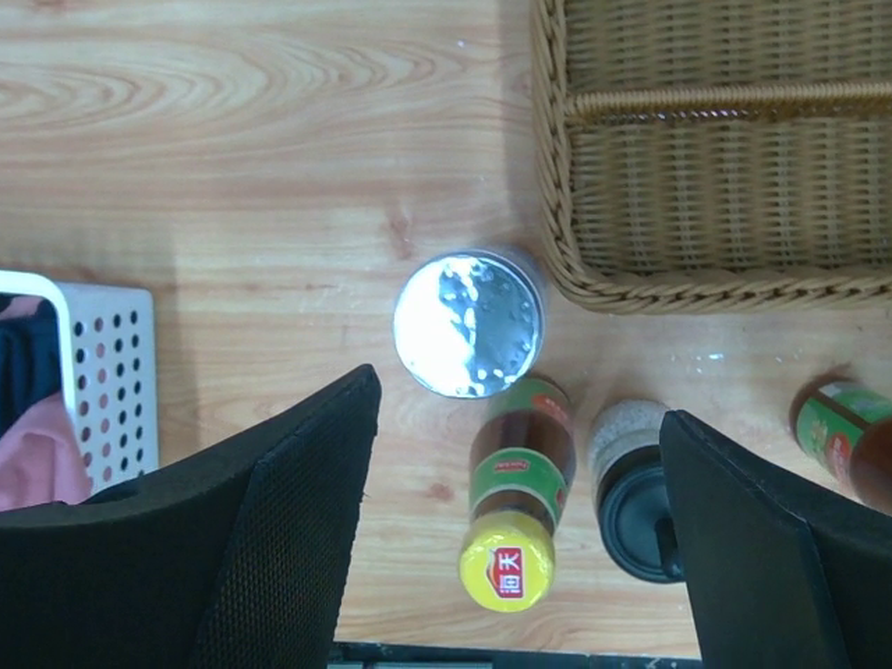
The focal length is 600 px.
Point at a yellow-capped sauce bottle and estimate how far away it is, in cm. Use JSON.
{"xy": [523, 446], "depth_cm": 25.3}
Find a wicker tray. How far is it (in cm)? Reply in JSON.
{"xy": [810, 152], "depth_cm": 34.4}
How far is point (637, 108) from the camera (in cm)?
30.4
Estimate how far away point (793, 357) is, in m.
0.372
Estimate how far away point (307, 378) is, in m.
0.393
